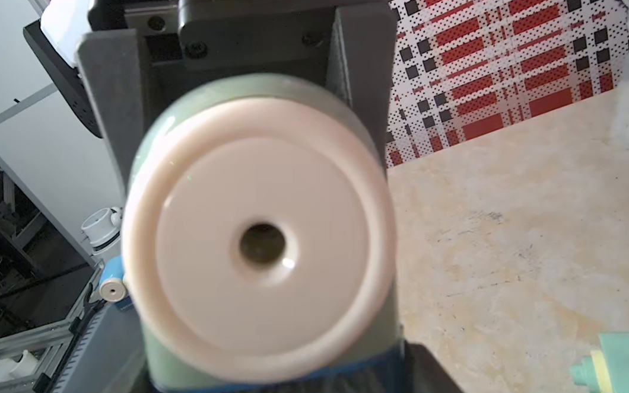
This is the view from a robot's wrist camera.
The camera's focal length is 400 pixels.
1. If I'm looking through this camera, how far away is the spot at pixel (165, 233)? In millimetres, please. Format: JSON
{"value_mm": 67}
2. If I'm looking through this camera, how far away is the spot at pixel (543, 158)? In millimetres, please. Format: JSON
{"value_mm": 626}
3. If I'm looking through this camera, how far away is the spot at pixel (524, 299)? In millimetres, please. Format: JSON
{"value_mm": 484}
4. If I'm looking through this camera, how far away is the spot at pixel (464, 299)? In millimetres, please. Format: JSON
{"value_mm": 514}
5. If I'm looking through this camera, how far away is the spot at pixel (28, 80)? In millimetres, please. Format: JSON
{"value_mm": 759}
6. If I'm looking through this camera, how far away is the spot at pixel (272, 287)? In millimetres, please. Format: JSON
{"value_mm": 72}
